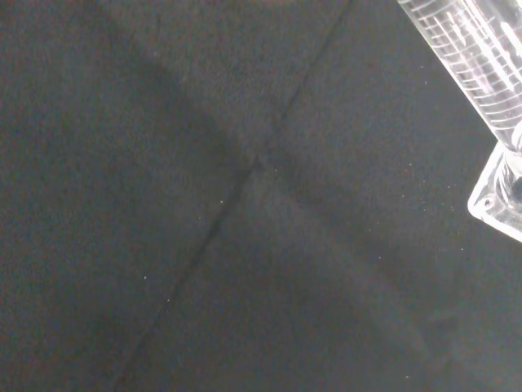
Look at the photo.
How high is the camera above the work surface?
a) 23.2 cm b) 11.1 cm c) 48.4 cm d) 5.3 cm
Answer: a)
